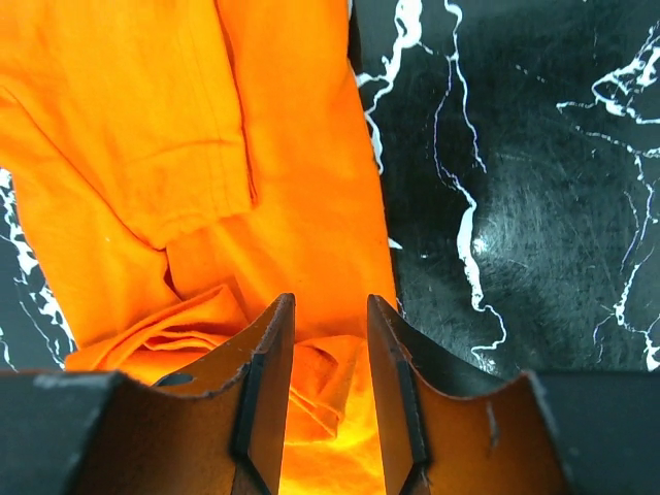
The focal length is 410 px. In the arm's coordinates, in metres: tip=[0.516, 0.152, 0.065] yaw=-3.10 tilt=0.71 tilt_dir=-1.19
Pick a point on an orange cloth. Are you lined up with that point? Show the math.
Orange cloth: at (187, 150)
Spot straight below the gripper: (355, 275)
Gap right in the image ≈ -0.082 m
Gap up in the image ≈ 0.058 m
Image right, in the arm's axes = (cos(yaw), sin(yaw)) = (cos(-3.10), sin(-3.10)) = (-0.999, -0.042)
Image up, in the arm's axes = (-sin(yaw), cos(yaw)) = (0.042, -0.999)
Move = gap right × image right + gap up × image up = -0.082 × (-0.999, -0.042) + 0.058 × (0.042, -0.999) = (0.084, -0.054) m
Goal = tip + move = (0.516, 0.152) + (0.084, -0.054) = (0.600, 0.098) m
Length of the move = √(0.084² + (-0.054)²) = 0.100 m
Lined up (within 0.02 m)? 0.100 ≥ 0.02, so no
